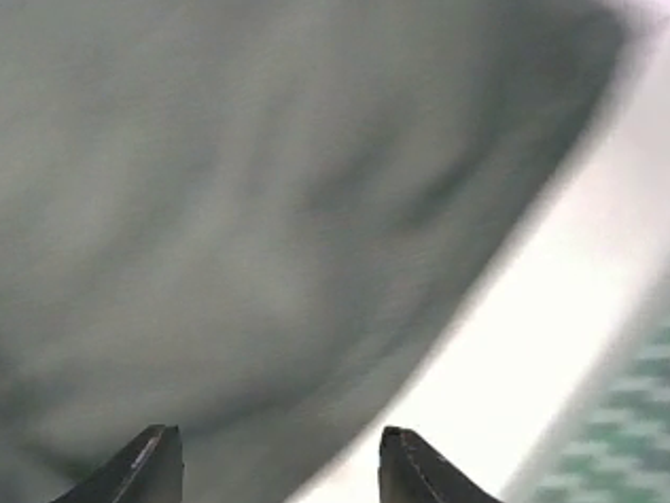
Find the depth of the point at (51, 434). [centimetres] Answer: The point at (51, 434) sits about 18.4 centimetres away.
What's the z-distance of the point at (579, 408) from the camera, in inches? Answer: About 9.1 inches from the camera.
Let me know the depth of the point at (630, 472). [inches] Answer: That's 7.5 inches.
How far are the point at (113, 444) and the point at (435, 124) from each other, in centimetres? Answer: My estimate is 10.9 centimetres.
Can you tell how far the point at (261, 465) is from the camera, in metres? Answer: 0.207 metres from the camera.
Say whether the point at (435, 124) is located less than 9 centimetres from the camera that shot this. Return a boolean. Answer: false
